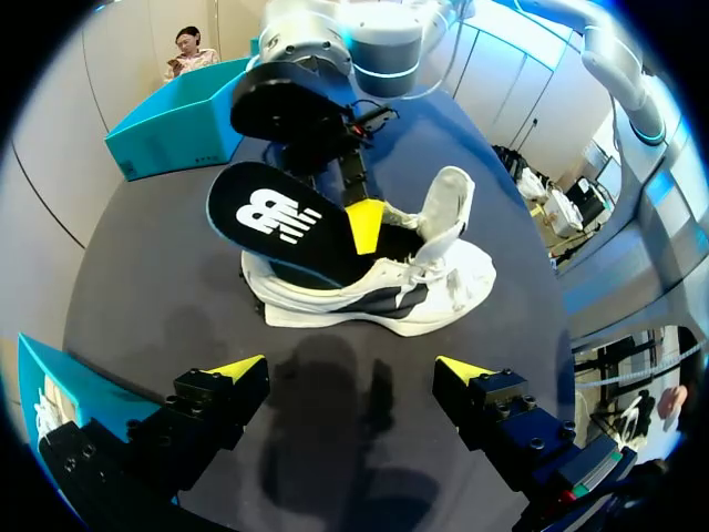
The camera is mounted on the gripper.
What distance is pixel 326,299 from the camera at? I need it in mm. ~193 mm
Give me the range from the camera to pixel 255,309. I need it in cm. ~25.4 cm
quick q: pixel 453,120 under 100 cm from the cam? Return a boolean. true
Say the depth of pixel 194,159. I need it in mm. ~333 mm
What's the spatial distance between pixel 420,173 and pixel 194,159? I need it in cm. ~43.3 cm
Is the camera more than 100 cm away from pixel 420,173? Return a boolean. false
